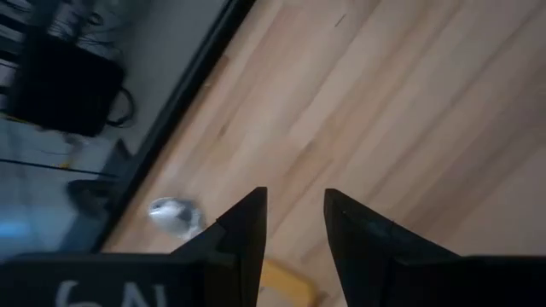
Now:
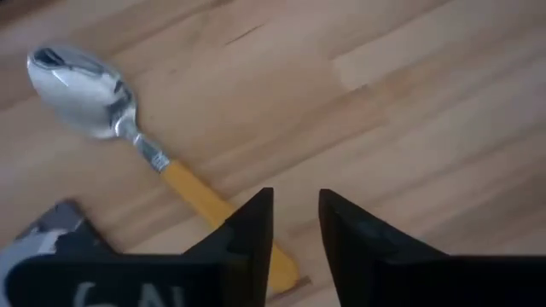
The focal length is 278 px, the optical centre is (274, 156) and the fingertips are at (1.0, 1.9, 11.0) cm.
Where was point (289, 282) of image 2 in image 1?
[307, 303]
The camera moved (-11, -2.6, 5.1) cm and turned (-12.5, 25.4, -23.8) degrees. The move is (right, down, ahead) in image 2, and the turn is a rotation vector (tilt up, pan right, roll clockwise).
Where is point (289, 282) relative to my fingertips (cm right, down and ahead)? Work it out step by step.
Match in image 1: (307, 303)
Lens distortion: small
With the camera's turn undone = (307, 303) rotated by (12.5, -25.4, 23.8) degrees = (134, 218)
Parallax in x = 134 − 289 = -155 px
Pixels from centre = 134 − 274 = -140 px
Depth = (focal length × move right − pixels from centre × move ahead) / parallax = (278 × (-11) − (-140) × 5.1) / (-155) = (-3058 − (-714)) / (-155) = -2344 / (-155) = 15.1 cm
Right of the camera = (x − centre x) × depth / focal length = (289 − 274) × 15.1 / 278 = 0.8 cm
Down from the camera = (y − centre y) × depth / focal length = (282 − 156) × 15.1 / 278 = 6.8 cm
From the fingertips = (right, down, depth) − fingertips = (0.8, 6.8, 15.1) − (1.0, 1.9, 11.0) = (-0.2, 4.9, 4.1) cm
Would closing now pinch that exact spot? no
